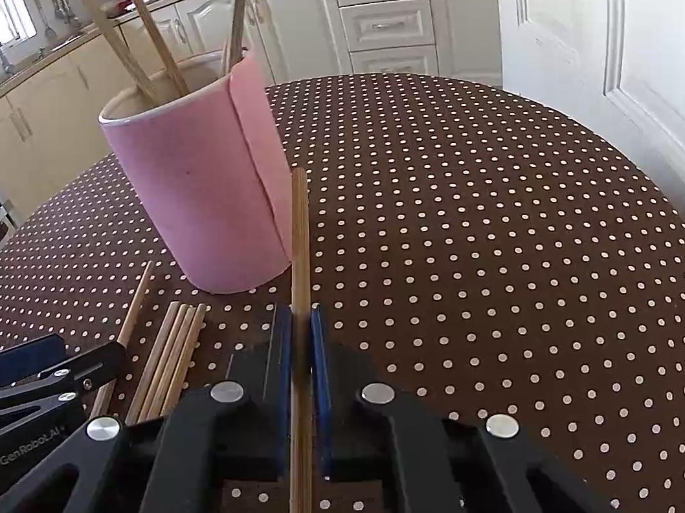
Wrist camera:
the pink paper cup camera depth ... 17 cm
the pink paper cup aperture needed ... 8 cm
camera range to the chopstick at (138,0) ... 20 cm
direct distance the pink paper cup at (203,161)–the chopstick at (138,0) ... 13 cm
